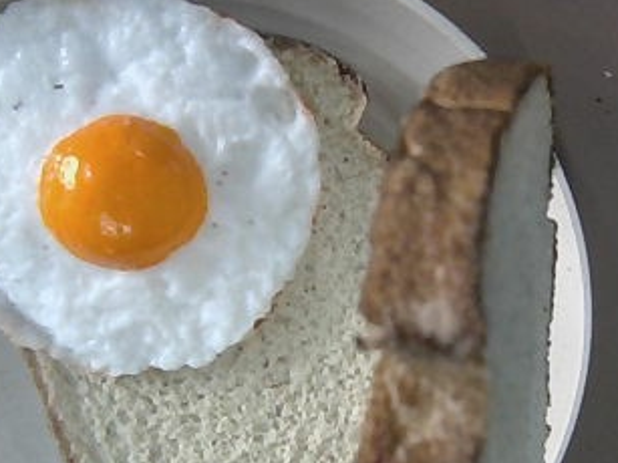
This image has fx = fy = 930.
Q1. From the camera, how far is point (x=188, y=435)?
(A) 241 millimetres
(B) 119 millimetres
A1. (A) 241 millimetres

Q2. Next, the distance between point (x=19, y=206) and point (x=95, y=166). No need to be exact.
A2. 21 millimetres

Q3. How far away does point (x=95, y=166) sit from the point where this was shot?
(A) 211 millimetres
(B) 324 millimetres
A3. (A) 211 millimetres

Q4. Tell me how far into the scene point (x=71, y=91) sits, measured from the camera.
(A) 1101 millimetres
(B) 371 millimetres
(C) 215 millimetres
(D) 639 millimetres
A4. (C) 215 millimetres

Q5. Depth reading at point (x=19, y=206)?
(A) 134 millimetres
(B) 351 millimetres
(C) 217 millimetres
(D) 82 millimetres
A5. (C) 217 millimetres

Q6. depth from camera for point (x=184, y=151)
(A) 724 millimetres
(B) 217 millimetres
(C) 396 millimetres
A6. (B) 217 millimetres

Q7. At what distance from the camera does point (x=598, y=164) appear?
(A) 167 millimetres
(B) 258 millimetres
A7. (B) 258 millimetres

Q8. Tell me if point (x=200, y=172) is beyond 100 millimetres from the camera.
(A) Yes
(B) No
A8. (A) Yes

